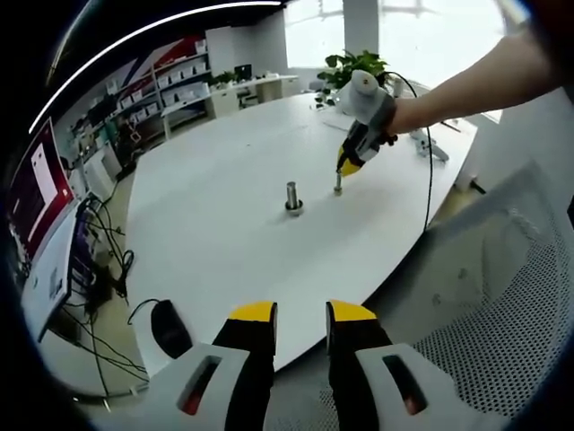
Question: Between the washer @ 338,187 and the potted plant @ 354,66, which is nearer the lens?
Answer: washer

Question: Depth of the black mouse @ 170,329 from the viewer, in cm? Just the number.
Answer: 21.2

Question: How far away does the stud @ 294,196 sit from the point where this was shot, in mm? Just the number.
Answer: 350

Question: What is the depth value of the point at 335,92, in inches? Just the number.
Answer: 32.2

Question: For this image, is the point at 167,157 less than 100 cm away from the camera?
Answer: Yes

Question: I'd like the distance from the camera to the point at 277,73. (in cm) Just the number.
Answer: 344.2

